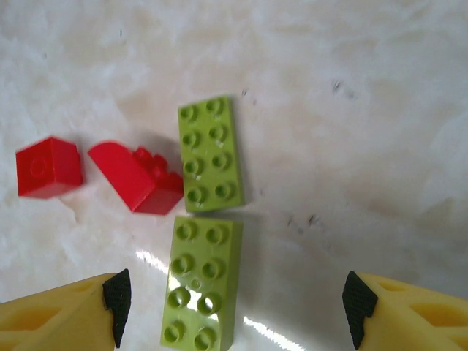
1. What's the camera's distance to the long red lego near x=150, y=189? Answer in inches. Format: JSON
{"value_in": 5.7}
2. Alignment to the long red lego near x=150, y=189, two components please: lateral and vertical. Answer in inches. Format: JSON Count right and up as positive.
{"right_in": -1.7, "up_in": 0.2}
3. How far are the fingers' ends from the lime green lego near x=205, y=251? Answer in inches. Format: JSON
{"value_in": 1.9}
